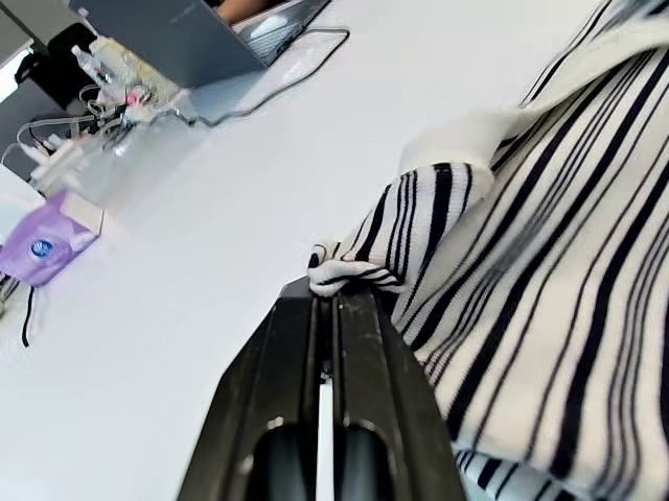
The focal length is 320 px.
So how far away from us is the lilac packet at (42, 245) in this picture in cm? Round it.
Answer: 46 centimetres
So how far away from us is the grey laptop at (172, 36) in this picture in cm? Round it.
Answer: 55 centimetres
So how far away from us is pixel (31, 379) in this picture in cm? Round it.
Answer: 37 centimetres
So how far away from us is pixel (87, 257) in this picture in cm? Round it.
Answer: 51 centimetres
